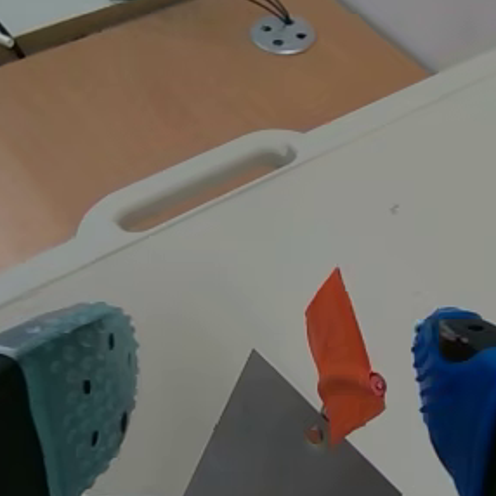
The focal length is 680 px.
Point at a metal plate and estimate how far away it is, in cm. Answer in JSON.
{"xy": [280, 37], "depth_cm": 77.8}
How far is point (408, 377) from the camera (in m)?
0.296
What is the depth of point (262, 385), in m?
0.143
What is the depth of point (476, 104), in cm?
39.8
